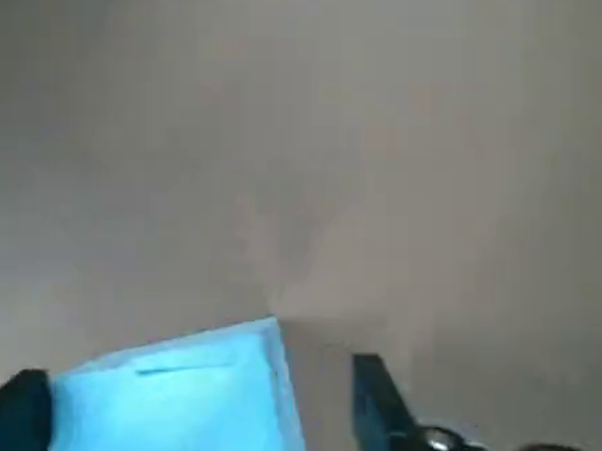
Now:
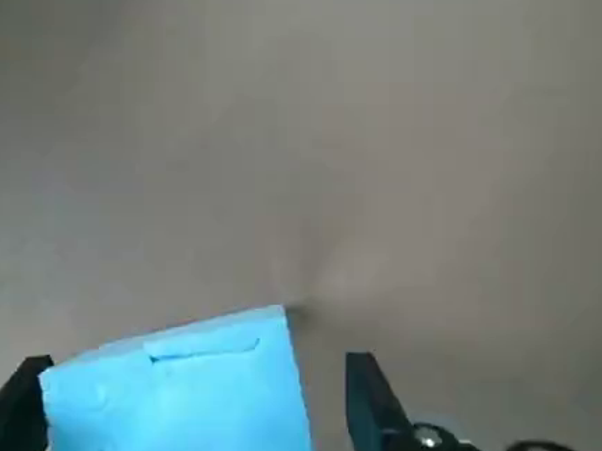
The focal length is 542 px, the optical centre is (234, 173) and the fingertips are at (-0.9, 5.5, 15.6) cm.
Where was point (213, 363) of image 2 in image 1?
[197, 377]
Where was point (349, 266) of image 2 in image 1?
[336, 276]
